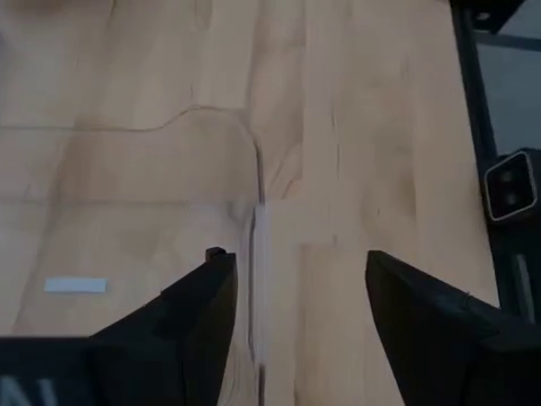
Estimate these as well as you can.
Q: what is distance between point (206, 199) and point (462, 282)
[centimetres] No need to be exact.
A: The estimated distance from point (462, 282) to point (206, 199) is 21 centimetres.
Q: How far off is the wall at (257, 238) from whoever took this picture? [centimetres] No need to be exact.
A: The z-distance from the camera to the wall at (257, 238) is 27 centimetres.
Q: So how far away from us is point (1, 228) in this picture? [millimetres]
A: The camera sees point (1, 228) at a depth of 262 millimetres.
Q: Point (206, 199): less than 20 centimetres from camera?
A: No.
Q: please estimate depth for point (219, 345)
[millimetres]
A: Looking through the camera, point (219, 345) is about 83 millimetres away.
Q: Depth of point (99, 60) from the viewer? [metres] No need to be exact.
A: The range from the camera to point (99, 60) is 0.32 metres.
